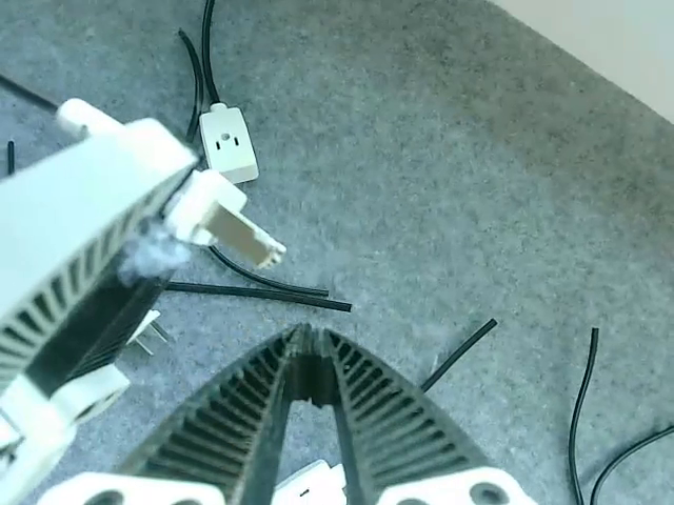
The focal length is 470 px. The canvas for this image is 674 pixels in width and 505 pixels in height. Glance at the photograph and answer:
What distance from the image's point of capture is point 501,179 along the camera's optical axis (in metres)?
0.336

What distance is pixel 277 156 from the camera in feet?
1.090

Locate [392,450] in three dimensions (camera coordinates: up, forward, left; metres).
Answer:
(-0.036, 0.087, -0.008)

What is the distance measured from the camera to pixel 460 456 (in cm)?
8.5

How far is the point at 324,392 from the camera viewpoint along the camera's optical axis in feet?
0.386

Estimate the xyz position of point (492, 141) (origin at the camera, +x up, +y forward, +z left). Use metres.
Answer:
(0.081, 0.344, -0.102)

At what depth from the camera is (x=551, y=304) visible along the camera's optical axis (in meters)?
0.315

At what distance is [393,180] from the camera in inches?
13.14

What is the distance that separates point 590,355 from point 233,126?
0.275 m

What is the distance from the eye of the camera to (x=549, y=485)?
11.41 inches

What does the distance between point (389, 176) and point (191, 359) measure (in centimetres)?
17.8

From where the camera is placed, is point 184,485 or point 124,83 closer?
point 184,485

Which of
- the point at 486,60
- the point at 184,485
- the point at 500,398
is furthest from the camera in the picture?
the point at 486,60

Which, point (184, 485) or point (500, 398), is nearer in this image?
point (184, 485)

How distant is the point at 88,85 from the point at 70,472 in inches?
9.92

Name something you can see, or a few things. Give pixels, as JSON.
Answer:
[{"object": "held plug", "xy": [222, 216]}]

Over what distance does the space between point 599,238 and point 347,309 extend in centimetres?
18.0

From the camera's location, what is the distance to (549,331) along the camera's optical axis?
1.020 ft
